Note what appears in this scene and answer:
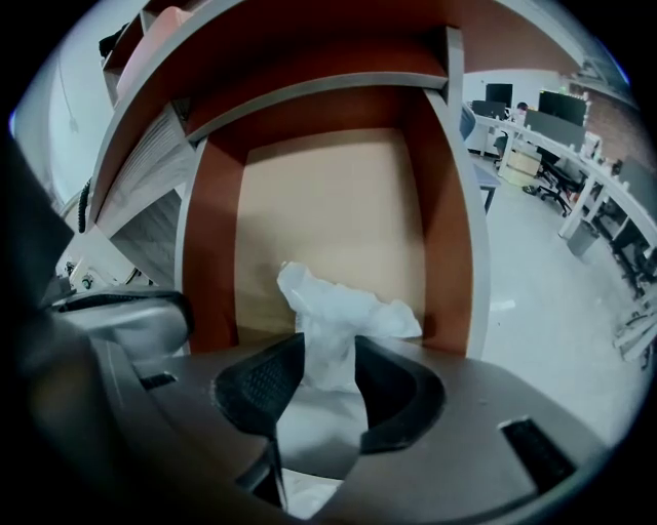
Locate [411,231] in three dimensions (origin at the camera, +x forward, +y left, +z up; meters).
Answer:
(0.112, -0.064, 0.021)

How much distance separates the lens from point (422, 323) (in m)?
0.107

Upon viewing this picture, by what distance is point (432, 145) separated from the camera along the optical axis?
75mm

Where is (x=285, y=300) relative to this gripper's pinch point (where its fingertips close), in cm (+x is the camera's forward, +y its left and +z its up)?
(1.9, 3.0, 1.6)

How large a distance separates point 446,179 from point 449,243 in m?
0.037

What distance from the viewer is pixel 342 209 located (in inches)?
4.82

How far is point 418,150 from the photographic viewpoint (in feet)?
0.318

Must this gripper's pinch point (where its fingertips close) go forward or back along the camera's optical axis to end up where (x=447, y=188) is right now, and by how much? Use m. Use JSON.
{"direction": "back", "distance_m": 0.035}

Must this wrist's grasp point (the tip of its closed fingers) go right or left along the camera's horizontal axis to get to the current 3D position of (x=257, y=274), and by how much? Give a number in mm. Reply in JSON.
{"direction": "left", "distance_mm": 58}

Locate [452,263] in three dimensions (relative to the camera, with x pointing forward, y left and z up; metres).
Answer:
(0.073, -0.069, -0.003)

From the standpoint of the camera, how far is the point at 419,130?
8.7 cm

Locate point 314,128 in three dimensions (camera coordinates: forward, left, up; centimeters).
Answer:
(12.5, 1.4, 12.6)

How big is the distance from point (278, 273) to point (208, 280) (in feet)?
0.194

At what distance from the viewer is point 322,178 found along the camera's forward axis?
0.416 ft

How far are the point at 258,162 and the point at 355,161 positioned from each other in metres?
0.101

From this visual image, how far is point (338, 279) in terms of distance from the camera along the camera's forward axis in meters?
0.119

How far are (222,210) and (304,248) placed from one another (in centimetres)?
8.4

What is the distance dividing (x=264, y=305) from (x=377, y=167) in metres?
0.156

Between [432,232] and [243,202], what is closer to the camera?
[432,232]

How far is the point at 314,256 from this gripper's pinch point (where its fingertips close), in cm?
5.7

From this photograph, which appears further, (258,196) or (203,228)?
(258,196)

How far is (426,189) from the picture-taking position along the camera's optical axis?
0.316 ft

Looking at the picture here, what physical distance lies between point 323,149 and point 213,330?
0.629 ft

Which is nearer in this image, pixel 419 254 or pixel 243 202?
pixel 419 254

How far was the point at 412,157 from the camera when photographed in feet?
0.366
